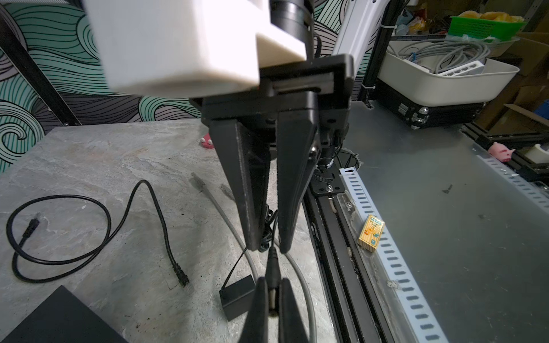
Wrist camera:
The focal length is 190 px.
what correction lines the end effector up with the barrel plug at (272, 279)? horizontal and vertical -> right by 0.2 cm; up by 0.5 cm
